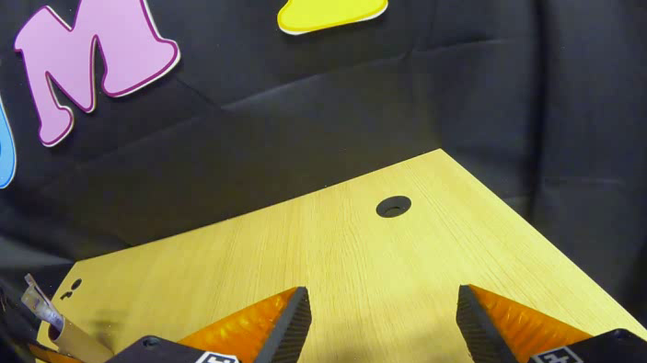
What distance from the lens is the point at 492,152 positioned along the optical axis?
0.52 metres

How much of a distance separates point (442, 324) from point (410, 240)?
0.15 meters

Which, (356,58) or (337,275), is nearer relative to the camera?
(337,275)

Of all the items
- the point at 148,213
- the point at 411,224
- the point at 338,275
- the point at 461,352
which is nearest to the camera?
the point at 461,352

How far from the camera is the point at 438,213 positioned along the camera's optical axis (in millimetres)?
389

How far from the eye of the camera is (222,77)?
0.41 meters

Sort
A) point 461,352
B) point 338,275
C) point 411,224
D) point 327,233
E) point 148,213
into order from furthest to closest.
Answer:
point 148,213, point 327,233, point 411,224, point 338,275, point 461,352

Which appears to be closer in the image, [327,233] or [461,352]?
[461,352]

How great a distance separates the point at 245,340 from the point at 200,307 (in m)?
0.34

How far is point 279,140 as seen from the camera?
491 mm

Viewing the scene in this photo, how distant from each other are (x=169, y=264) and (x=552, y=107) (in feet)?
2.64

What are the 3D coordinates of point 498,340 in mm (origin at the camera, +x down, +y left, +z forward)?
(70, -62, 82)

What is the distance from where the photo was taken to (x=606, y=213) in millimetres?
383

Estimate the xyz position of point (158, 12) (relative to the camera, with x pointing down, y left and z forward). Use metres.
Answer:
(-0.274, 0.263, 0.321)

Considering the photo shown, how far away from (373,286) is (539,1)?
58.7 cm

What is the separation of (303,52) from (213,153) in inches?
9.47

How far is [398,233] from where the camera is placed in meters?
0.39

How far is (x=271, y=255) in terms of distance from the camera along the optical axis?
1.432 feet

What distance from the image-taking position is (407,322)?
254 mm

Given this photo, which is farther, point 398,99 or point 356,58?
point 398,99

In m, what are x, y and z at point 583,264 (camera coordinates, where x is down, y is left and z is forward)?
(0.232, -0.571, 0.448)

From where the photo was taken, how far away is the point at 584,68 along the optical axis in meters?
0.32

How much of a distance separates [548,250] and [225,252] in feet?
1.60
